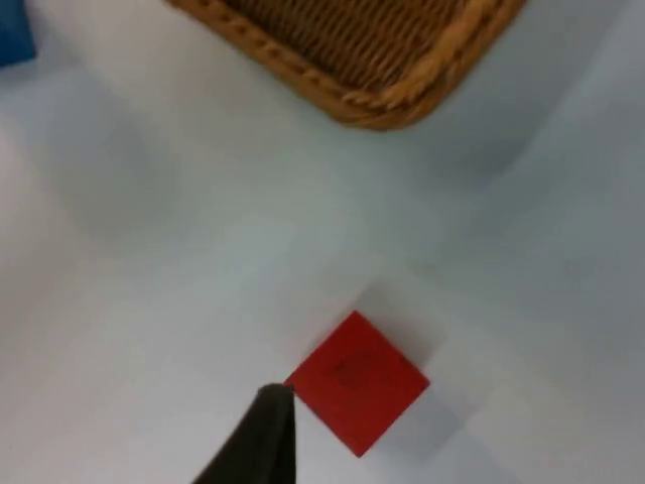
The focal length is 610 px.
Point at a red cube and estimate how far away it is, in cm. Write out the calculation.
Position in the image: (357, 382)
Edges: (320, 346), (394, 420)
Apparent size = √((394 − 320)² + (420 − 346)²) = 105 px
Physical size ≈ 4.7 cm
Distance = focal length × physical size ÷ apparent size = 610 × 4.7 ÷ 105 = 27.3 cm
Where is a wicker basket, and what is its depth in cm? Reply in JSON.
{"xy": [377, 63], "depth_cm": 34.7}
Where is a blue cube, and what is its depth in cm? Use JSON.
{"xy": [16, 40], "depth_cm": 34.7}
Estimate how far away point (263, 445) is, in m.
0.091
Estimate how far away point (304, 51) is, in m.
0.350
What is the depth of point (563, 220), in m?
0.338
